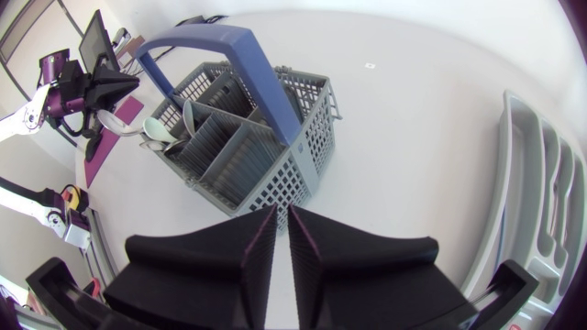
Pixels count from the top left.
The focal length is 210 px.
Query: which one is more distant the spot at pixel (182, 192) or the spot at pixel (114, 148)
Result: spot at pixel (114, 148)
Query: Report the depth value at the spot at pixel (163, 173). (Unit: inches) Number only.
Result: 14.0
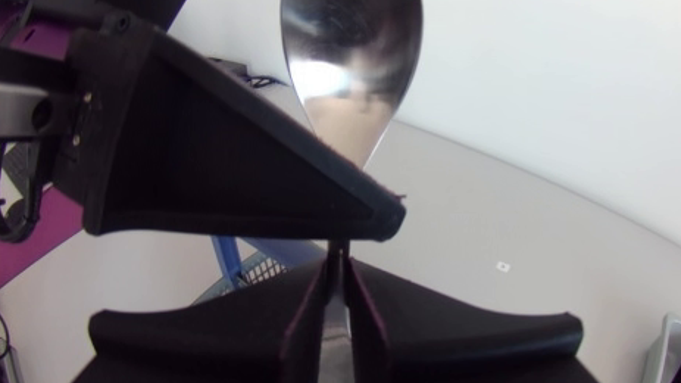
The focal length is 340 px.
Query: which one is more distant the spot at pixel (419, 139) or the spot at pixel (617, 159)
Result: spot at pixel (419, 139)
Query: Report the depth value at the spot at pixel (542, 118). (Unit: inches) Number only.
Result: 21.3
